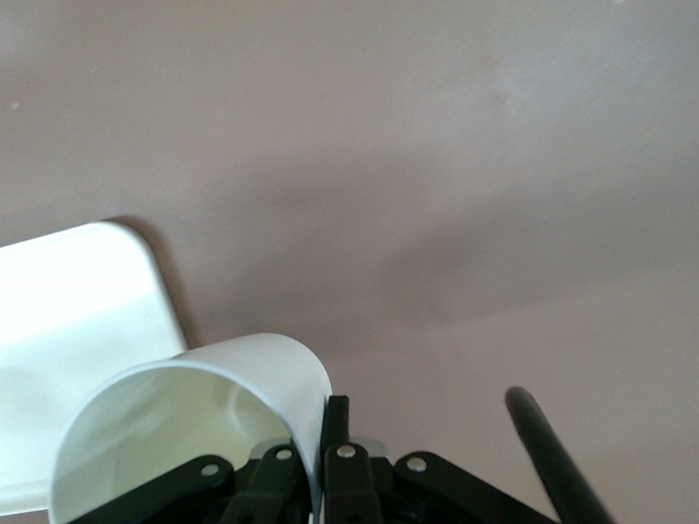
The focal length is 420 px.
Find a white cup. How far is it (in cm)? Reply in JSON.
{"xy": [220, 399], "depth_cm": 19.5}
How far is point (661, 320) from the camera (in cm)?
27.4
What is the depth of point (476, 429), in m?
0.308
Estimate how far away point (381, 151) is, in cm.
26.6
